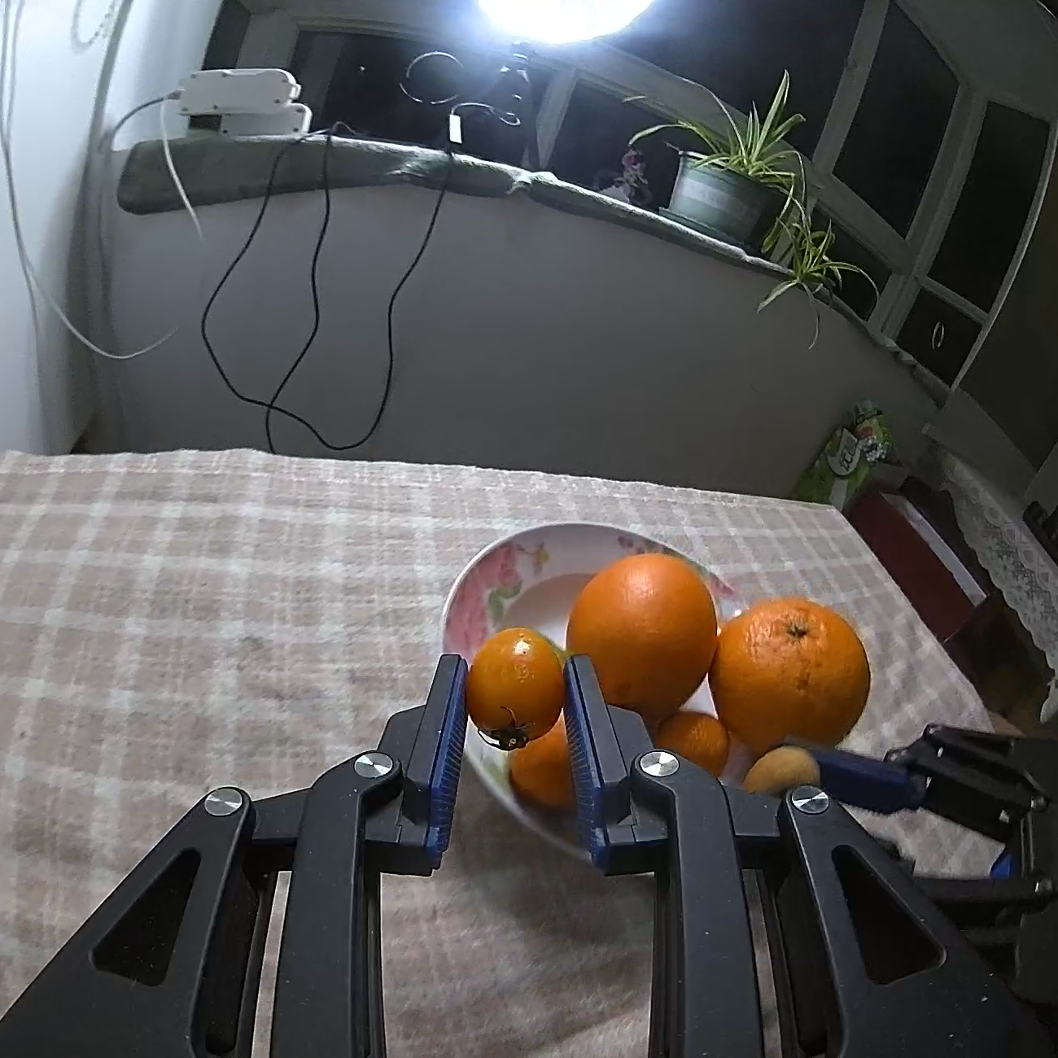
Question: x, y, z in cm of the potted plant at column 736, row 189 relative to the camera (x right, y up, z backward)?
Answer: [29.4, 47.2, -49.9]

